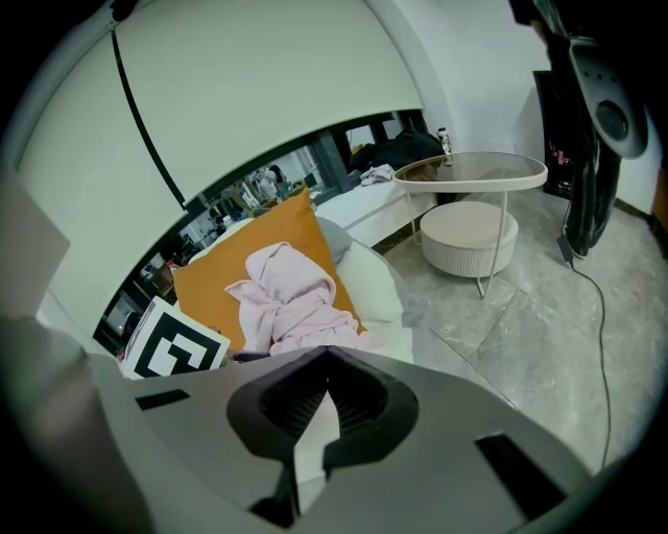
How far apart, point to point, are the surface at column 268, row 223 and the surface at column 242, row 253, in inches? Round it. 3 inches
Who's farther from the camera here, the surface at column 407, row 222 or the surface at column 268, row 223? The surface at column 407, row 222
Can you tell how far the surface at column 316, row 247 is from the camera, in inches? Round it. 13 inches
